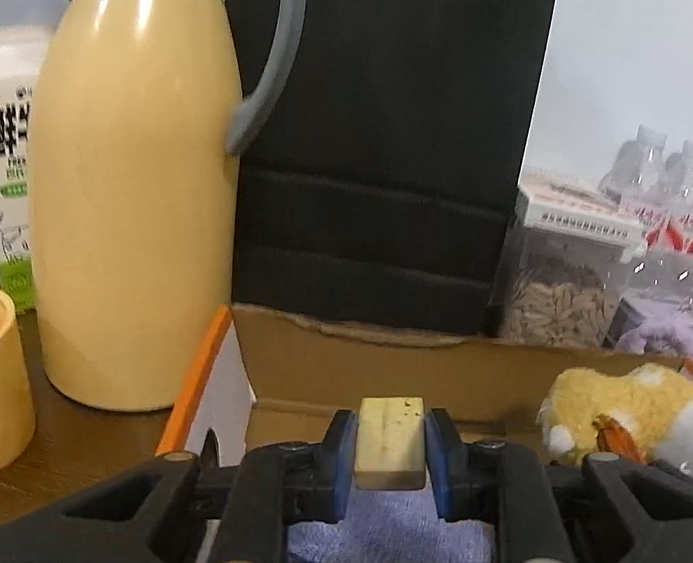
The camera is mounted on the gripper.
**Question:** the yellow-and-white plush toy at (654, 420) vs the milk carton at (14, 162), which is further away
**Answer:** milk carton

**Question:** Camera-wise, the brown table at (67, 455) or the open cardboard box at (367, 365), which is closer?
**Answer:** brown table

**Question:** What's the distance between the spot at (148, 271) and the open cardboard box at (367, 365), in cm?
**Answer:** 14.3

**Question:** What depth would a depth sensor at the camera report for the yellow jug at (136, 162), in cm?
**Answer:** 25.5

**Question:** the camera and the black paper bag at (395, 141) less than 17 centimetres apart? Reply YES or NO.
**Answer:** NO

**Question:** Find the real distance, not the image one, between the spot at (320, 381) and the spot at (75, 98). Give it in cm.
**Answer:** 22.2

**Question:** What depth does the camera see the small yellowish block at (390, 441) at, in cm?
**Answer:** 13.5

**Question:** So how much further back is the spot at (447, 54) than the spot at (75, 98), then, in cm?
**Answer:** 13.0

